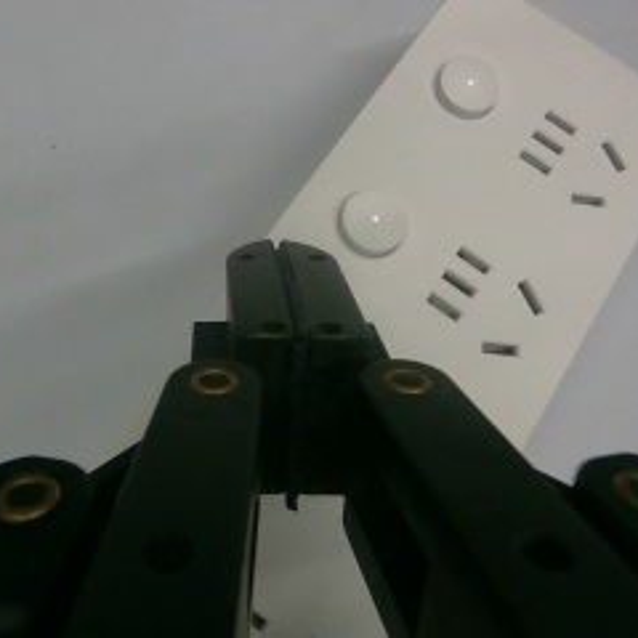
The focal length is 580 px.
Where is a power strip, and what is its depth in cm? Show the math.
Location: (525, 187)
Opposite edges: (368, 104), (613, 286)
Span in the image = sqrt((613 - 368)^2 + (286 - 104)^2) = 305 px
True span: about 6.8 cm
Depth = focal length * true span / span in the image = 580 * 6.8 / 305 = 12.9 cm
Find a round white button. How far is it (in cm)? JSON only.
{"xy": [373, 221], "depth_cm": 12.4}
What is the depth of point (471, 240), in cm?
12.7
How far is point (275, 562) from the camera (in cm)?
9.7
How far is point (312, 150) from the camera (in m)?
0.161
